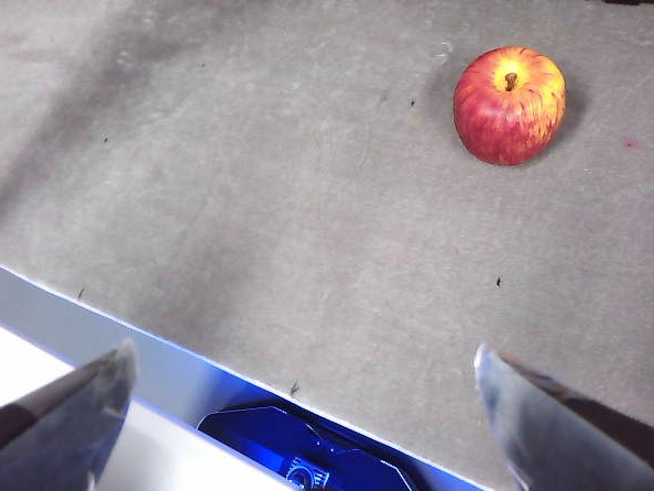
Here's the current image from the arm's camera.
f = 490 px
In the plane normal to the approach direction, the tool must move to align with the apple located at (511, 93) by 127 millimetres to the right and 58 millimetres up.
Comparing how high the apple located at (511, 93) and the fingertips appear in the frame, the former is higher.
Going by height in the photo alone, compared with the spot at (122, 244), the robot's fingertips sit lower.
